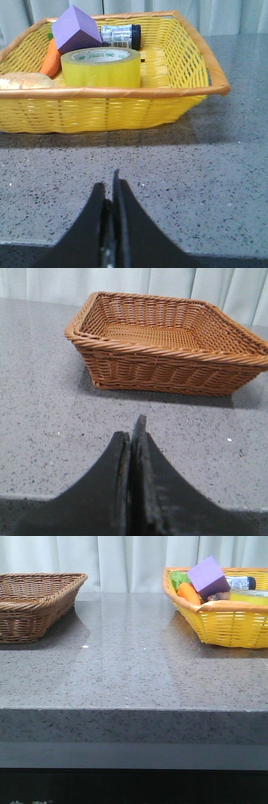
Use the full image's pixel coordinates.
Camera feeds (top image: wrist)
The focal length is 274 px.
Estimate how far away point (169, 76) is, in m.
0.425
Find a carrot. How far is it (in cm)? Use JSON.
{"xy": [50, 57], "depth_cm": 47.3}
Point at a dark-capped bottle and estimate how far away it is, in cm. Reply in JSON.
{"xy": [121, 37], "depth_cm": 53.3}
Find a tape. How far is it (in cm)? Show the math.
Pixel: (100, 66)
Opposite edges: (61, 65), (140, 68)
Size in the image = sqrt((140 - 61)^2 + (68 - 65)^2) = 79 px
Real size: about 10.6 cm
Depth = focal length * real size / size in the image = 274 * 10.6 / 79 = 36.8 cm
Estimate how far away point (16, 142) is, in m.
0.305
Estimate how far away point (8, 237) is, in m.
0.194
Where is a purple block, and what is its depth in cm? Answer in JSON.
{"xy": [75, 29], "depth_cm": 46.3}
